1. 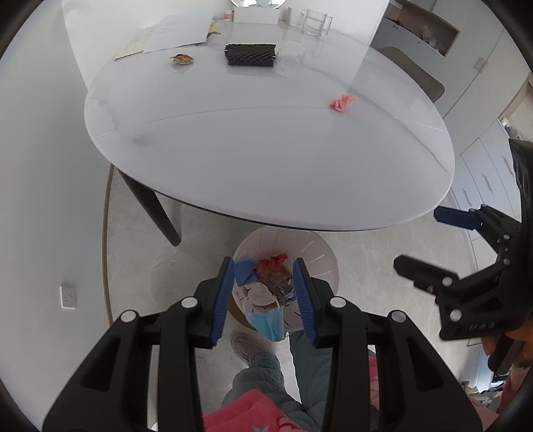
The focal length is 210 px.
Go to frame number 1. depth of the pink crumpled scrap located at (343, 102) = 339 mm
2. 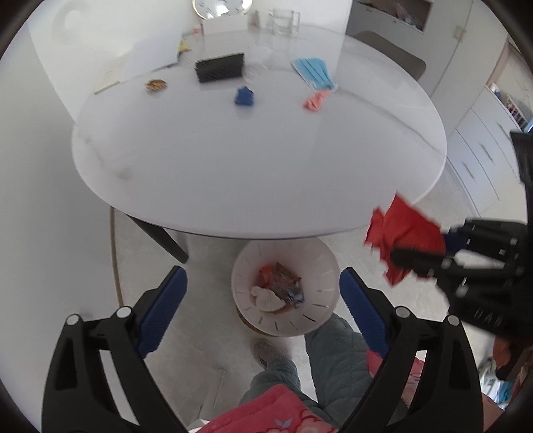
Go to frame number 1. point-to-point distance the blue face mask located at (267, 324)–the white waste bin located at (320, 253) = 235 mm
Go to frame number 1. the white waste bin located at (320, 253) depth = 512 mm
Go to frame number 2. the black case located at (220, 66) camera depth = 380 mm
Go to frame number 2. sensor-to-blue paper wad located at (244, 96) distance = 331 mm
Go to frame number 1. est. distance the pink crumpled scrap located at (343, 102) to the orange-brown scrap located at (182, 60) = 379 mm
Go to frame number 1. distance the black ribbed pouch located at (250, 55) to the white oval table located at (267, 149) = 287 mm
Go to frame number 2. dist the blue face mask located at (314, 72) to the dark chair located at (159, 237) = 708 mm
